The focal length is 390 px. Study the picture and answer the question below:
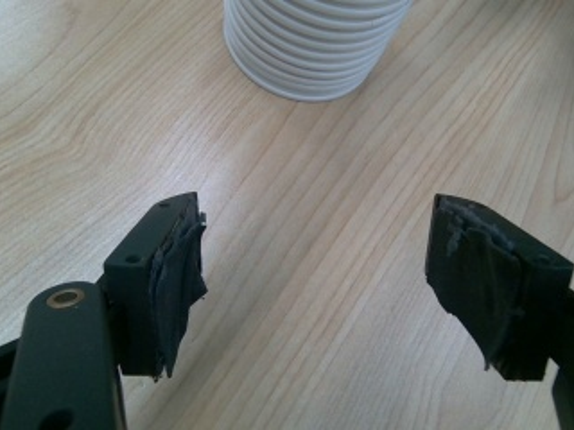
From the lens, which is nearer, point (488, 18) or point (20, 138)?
point (20, 138)

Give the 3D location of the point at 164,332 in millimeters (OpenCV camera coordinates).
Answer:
(-24, 23, 76)

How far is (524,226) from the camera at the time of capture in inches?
6.92

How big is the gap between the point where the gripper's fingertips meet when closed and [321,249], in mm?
40

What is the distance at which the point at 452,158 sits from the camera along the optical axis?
18.0 cm

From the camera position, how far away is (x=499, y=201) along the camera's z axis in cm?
17.8

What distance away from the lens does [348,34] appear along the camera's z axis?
0.137 metres

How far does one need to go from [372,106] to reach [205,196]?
8.8 centimetres

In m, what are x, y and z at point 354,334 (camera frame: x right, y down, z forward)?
(0.025, 0.044, 0.144)

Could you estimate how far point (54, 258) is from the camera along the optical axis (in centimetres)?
13.0

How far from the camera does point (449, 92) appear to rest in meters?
0.193

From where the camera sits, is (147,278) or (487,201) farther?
(487,201)

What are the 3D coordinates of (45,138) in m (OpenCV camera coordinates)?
(-0.091, -0.029, 0.143)

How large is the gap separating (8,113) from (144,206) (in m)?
0.064

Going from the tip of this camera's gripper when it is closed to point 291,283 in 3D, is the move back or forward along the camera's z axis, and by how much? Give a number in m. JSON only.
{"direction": "forward", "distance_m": 0.032}

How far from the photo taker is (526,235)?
78mm

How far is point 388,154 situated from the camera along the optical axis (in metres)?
0.173

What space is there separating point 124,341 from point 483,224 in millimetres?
76

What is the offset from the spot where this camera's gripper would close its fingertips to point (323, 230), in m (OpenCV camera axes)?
(0.007, 0.000, 0.042)

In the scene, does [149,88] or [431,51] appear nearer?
[149,88]

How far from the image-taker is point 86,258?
0.132 meters

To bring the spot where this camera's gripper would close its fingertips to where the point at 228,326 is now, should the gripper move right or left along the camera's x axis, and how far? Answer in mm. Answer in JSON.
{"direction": "left", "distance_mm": 27}

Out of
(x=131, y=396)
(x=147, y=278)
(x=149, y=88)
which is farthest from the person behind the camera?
(x=149, y=88)

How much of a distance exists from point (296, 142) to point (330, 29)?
47 mm

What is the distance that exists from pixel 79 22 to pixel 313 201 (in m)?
0.126

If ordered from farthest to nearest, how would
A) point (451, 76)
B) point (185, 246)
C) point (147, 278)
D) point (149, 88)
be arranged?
point (451, 76), point (149, 88), point (185, 246), point (147, 278)

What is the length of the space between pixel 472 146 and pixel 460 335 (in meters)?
0.088
